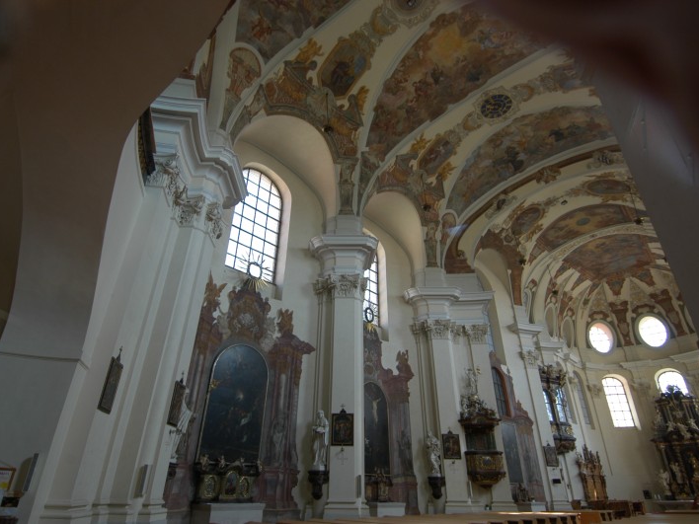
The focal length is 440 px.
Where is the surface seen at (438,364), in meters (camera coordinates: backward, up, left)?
(-12.47, -2.92, -2.53)

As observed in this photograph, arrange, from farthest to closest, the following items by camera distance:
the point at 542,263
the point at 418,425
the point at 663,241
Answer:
the point at 542,263 > the point at 418,425 > the point at 663,241

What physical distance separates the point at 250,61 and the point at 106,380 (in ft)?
22.6

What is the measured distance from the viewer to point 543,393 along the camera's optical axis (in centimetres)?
1590

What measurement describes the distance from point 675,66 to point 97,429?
19.4ft

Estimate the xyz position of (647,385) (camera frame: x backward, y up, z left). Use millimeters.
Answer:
(-21280, -5918, -14251)

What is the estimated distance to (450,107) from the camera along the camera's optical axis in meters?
12.5

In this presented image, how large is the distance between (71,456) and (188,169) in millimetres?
4665

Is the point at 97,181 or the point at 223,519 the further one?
the point at 223,519

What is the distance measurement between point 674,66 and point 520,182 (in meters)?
15.2

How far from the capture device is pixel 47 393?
4053 mm

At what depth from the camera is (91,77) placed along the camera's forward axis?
11.3ft

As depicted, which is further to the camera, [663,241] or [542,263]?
[542,263]

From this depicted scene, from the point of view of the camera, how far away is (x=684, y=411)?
63.1ft

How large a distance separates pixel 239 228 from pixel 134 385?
505 centimetres

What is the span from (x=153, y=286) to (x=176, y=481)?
322cm

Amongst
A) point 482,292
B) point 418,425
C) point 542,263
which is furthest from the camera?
point 542,263

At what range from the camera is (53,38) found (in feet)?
10.2

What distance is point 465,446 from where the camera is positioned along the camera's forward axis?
11614 mm

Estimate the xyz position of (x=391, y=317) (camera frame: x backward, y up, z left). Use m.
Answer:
(-13.10, -1.66, -1.25)

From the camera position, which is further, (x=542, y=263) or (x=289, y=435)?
(x=542, y=263)

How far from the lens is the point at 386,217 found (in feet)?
47.3

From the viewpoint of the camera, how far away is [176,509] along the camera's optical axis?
6.78m
